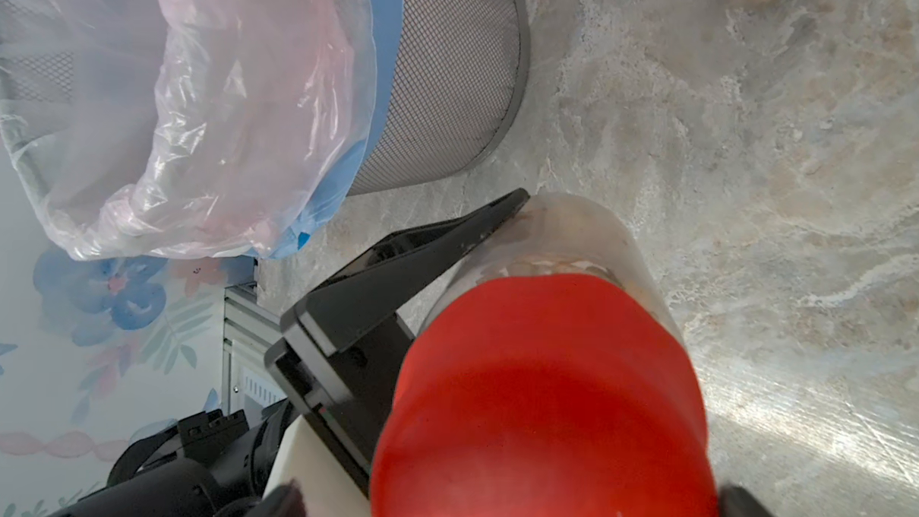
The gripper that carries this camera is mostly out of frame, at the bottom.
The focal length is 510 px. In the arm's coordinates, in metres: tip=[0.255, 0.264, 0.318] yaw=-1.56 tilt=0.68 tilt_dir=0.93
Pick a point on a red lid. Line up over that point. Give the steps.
Red lid: at (545, 445)
Where the gripper would land: (518, 512)
Gap right in the image ≈ 0.010 m
Gap up in the image ≈ 0.018 m
Image right, in the arm's axes = (cos(yaw), sin(yaw)) = (cos(-1.56), sin(-1.56)) = (0.011, -1.000)
Image up, in the arm's axes = (-sin(yaw), cos(yaw)) = (1.000, 0.011)
Move = gap right × image right + gap up × image up = 0.010 × (0.011, -1.000) + 0.018 × (1.000, 0.011) = (0.018, -0.010) m
Goal = tip + move = (0.255, 0.264) + (0.018, -0.010) = (0.273, 0.254) m
Distance to move = √(0.018² + (-0.010)²) = 0.021 m
Lined up before moving (within 0.02 m)? 0.021 ≥ 0.02, so no
